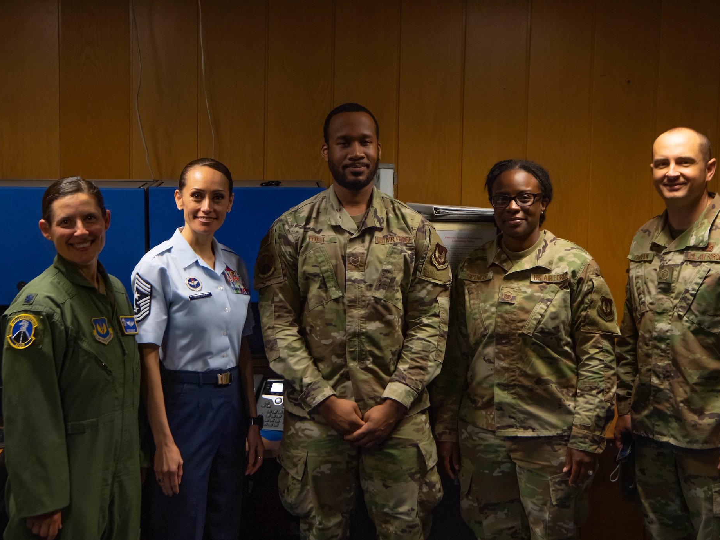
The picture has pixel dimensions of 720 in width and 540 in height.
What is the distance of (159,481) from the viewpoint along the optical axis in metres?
1.56

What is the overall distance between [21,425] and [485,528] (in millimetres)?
1336

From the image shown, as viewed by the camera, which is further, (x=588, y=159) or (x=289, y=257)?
(x=588, y=159)

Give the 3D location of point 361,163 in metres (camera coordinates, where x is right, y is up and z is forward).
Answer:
(0.00, 0.32, 1.69)

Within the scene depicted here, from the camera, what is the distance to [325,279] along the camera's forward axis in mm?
1665

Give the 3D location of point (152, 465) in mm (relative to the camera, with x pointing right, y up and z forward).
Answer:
(-595, -561, 1624)

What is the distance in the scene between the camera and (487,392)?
5.76ft

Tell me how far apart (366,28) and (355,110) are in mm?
943

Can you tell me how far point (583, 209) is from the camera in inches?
101

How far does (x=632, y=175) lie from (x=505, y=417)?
1455 millimetres

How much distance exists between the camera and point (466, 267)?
6.13 feet

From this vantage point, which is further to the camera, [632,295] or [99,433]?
[632,295]

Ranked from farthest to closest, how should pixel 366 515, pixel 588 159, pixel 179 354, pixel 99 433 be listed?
pixel 588 159, pixel 366 515, pixel 179 354, pixel 99 433

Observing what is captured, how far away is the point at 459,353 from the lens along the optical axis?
1.83 m

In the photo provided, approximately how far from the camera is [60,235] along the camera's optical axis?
137 cm

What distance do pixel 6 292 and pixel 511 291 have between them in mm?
1701

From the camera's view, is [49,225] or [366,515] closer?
[49,225]

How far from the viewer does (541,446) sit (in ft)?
5.55

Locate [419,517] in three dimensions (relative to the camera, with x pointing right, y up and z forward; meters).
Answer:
(0.17, -0.73, 1.64)

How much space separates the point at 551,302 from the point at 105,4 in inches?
84.2

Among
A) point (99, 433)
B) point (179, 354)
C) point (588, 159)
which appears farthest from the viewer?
point (588, 159)

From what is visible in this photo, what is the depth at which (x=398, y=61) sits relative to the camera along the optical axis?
248cm

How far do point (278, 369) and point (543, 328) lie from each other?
80cm
